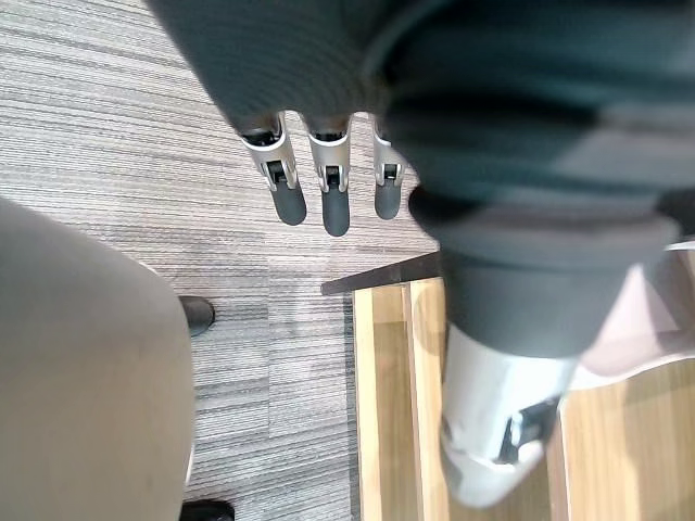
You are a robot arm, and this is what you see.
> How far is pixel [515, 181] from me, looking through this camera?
49 mm
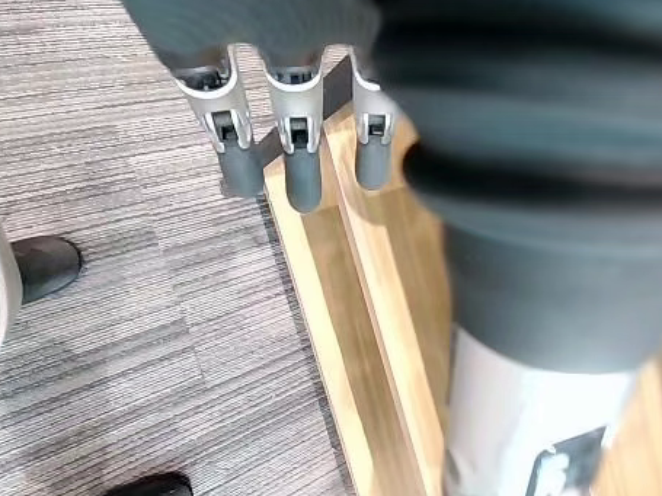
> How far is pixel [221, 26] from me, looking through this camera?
73 mm
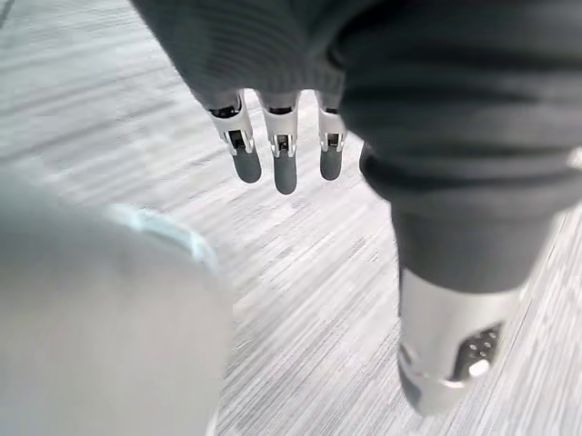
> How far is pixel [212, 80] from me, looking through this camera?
73 mm
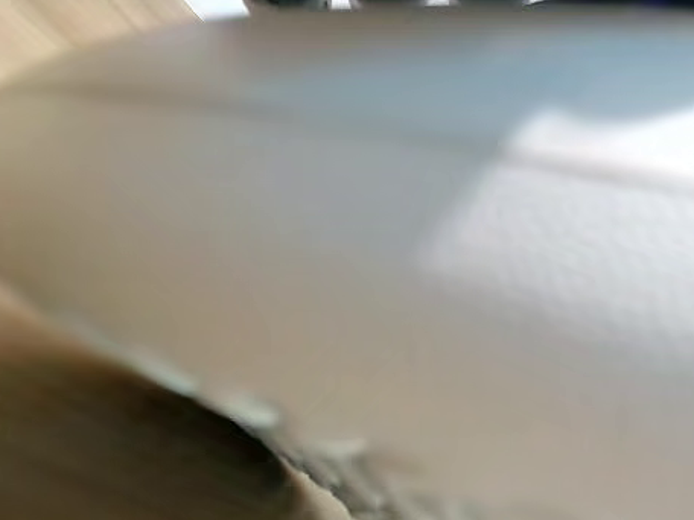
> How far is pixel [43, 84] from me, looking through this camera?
77 mm
